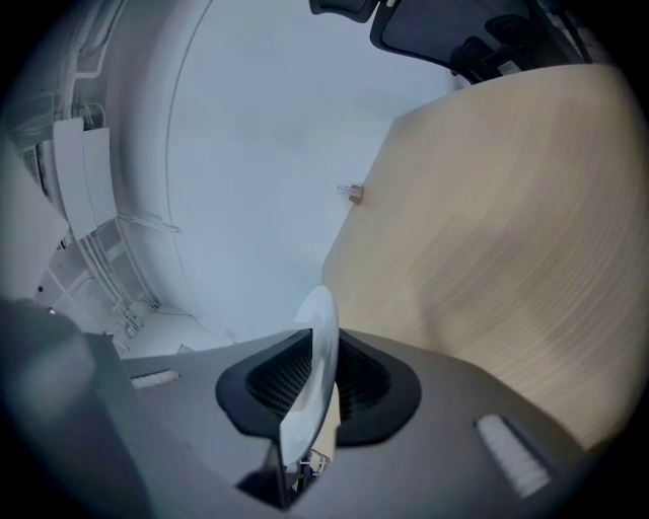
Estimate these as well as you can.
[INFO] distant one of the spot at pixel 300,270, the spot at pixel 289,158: the spot at pixel 300,270
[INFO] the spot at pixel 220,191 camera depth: 78.6 centimetres
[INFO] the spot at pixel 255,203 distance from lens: 82.0 centimetres
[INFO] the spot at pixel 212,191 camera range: 78.6 centimetres
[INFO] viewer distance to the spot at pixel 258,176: 72.9 centimetres
